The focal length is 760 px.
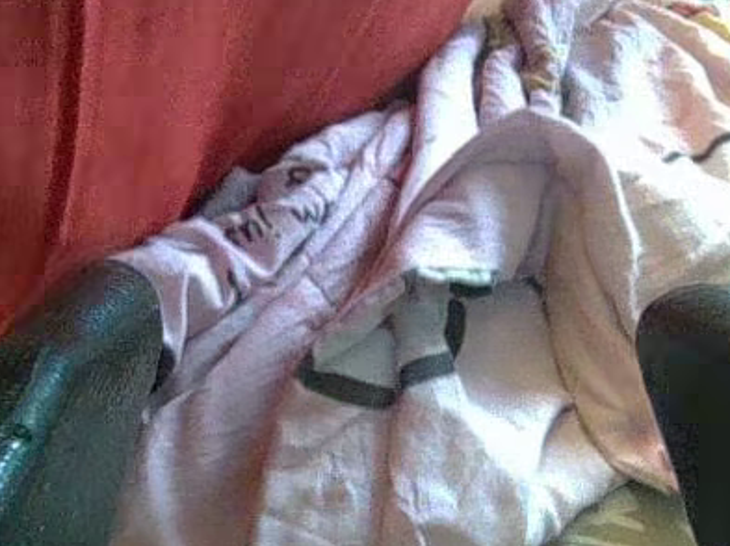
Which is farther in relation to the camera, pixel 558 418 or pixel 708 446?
pixel 558 418

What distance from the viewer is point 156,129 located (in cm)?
25.1

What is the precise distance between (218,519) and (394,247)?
0.414 ft

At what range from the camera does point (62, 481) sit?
6.8cm

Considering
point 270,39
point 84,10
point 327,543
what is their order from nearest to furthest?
point 84,10 → point 327,543 → point 270,39

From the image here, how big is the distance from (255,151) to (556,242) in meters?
0.18

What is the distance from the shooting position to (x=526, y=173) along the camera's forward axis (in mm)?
341

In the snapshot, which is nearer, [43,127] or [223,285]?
[43,127]

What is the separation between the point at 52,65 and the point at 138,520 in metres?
0.18

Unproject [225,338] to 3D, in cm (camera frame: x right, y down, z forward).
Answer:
(-6.1, 2.9, 32.4)

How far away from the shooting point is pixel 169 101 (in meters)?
0.25

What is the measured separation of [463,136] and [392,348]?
0.638 feet

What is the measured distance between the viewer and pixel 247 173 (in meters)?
0.44

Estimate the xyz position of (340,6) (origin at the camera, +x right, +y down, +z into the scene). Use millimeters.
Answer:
(-12, -128, 359)

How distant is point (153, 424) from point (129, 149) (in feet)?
0.39

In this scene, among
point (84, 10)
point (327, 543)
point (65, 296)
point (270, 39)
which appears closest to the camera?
point (65, 296)

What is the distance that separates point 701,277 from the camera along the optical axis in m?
0.35

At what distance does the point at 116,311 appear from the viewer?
0.283 ft

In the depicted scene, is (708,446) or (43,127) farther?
(43,127)

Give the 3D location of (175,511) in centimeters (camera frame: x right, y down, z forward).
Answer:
(-7.1, 8.9, 27.8)

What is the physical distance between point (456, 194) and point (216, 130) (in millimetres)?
115

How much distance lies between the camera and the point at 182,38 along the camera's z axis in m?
0.23

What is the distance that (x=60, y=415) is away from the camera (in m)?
0.07
